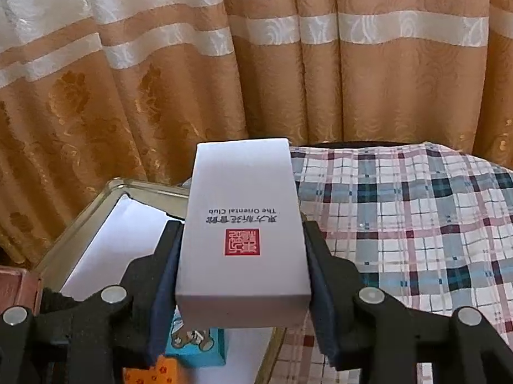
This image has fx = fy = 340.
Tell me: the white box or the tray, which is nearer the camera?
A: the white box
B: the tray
A
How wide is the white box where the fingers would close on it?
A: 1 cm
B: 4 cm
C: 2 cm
B
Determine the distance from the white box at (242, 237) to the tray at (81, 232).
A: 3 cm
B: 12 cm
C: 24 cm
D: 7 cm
C
